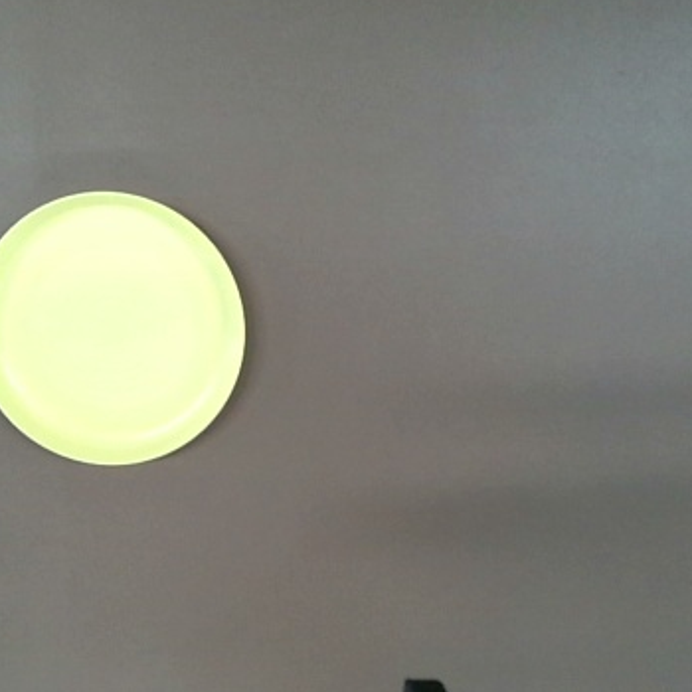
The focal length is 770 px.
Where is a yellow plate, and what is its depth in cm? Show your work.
Location: (105, 299)
Opposite edges: (107, 192), (107, 463)
Apparent span = 463 - 192 = 271 px
Physical span ~ 18.4 cm
Depth = focal length * physical span / apparent span = 770 * 18.4 / 271 = 52.3 cm
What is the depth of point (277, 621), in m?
0.579
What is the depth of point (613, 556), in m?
0.566
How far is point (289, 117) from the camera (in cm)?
49.9
